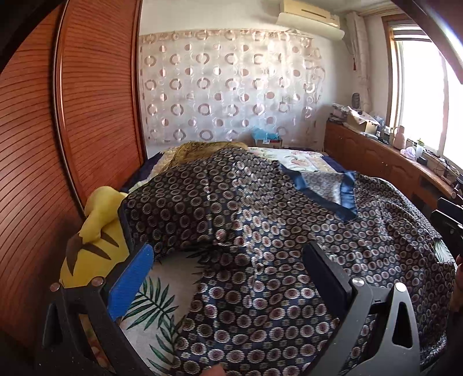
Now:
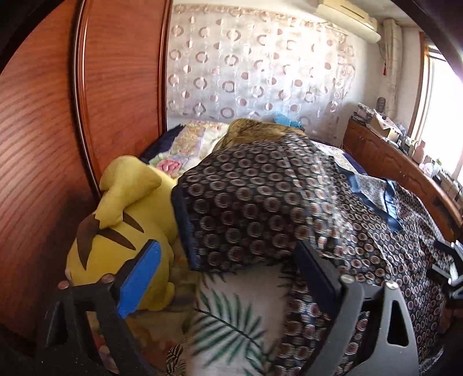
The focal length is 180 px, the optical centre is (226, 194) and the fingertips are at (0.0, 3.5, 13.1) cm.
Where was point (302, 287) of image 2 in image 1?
[209, 273]
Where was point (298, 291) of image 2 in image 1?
[206, 276]
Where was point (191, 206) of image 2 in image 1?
[129, 215]
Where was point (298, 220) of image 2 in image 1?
[199, 218]
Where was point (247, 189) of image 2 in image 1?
[163, 199]
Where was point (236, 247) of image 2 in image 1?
[159, 242]
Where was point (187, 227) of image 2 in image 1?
[127, 231]
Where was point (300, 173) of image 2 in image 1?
[213, 181]
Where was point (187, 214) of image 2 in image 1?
[127, 221]
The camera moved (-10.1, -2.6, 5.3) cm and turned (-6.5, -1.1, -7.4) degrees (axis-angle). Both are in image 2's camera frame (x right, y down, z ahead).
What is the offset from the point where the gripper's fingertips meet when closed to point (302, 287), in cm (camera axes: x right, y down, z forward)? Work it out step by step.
In image 1: (209, 273)
Lens distortion: too large to triangulate
Depth ≈ 14.7 cm
Right of the camera ≈ 7.4 cm
Down from the camera ≈ 9.1 cm
From the fingertips = (right, down, depth) - fingertips = (7.4, 9.1, 14.7) - (0.0, 3.5, 13.1) = (7.4, 5.6, 1.6) cm
Between the fingers? no
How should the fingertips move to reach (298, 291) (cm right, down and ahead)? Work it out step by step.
In image 1: (206, 276)
Lens distortion: too large to triangulate
Depth ≈ 14.6 cm
Right of the camera ≈ 7.0 cm
Down from the camera ≈ 9.3 cm
From the fingertips = (right, down, depth) - fingertips = (7.0, 9.3, 14.6) - (0.0, 3.5, 13.1) = (7.0, 5.8, 1.5) cm
Between the fingers? no
